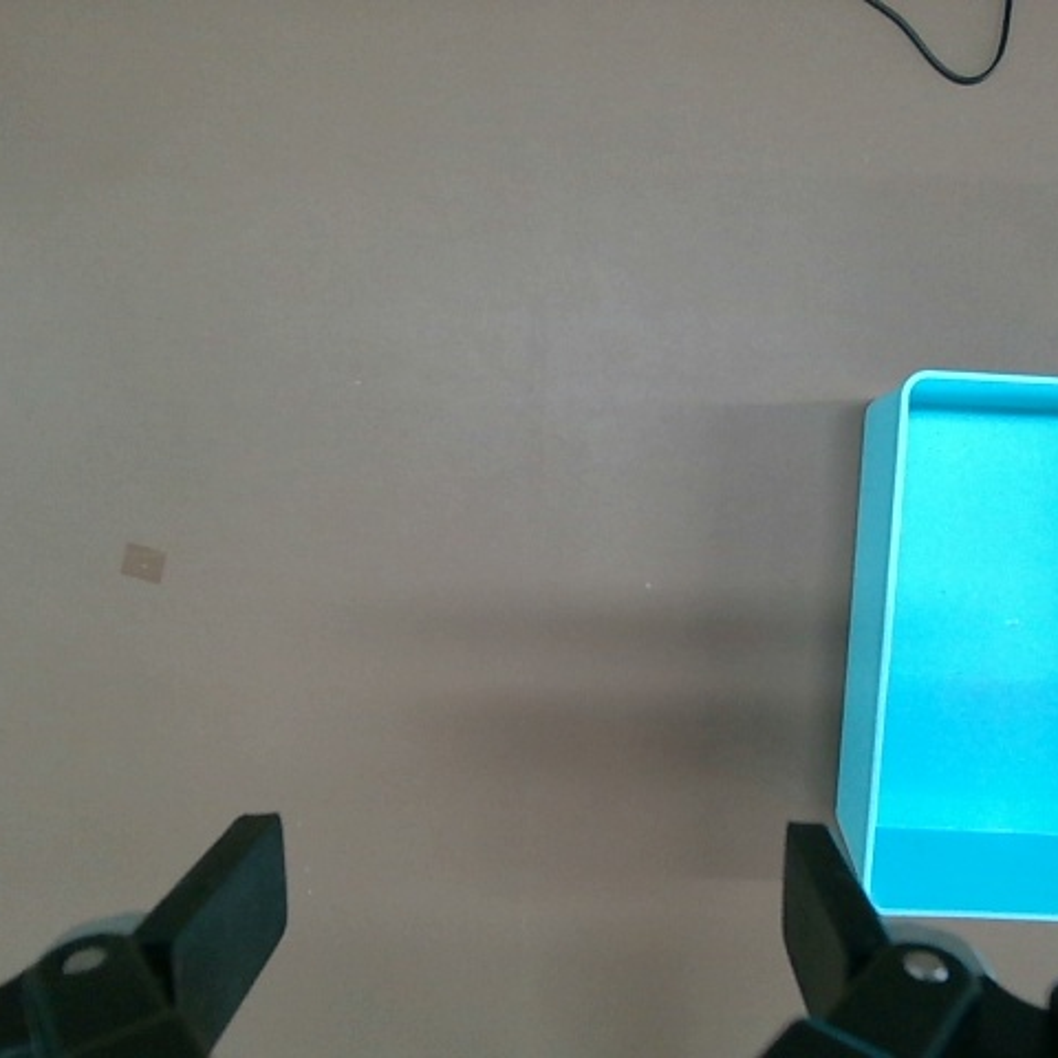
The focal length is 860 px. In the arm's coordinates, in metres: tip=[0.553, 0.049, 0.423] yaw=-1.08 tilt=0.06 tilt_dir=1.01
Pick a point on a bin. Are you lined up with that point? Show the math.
Bin: pixel (876, 642)
Going straight down, the gripper lands at: (596, 580)
Offset right in the image ≈ 0.168 m
Offset up in the image ≈ -0.031 m
Image right, in the arm's axes = (cos(yaw), sin(yaw)) = (cos(-1.08), sin(-1.08)) = (0.471, -0.882)
Image up, in the arm's axes = (-sin(yaw), cos(yaw)) = (0.882, 0.471)
Move = offset right · image right + offset up · image up = 0.168 · (0.471, -0.882) + (-0.031) · (0.882, 0.471) = (0.052, -0.163) m
Target = tip + move = (0.553, 0.049) + (0.052, -0.163) = (0.605, -0.114) m
Distance to move = √(0.052² + (-0.163)²) = 0.171 m
Lined up (within 0.02 m)? 0.171 ≥ 0.02, so no
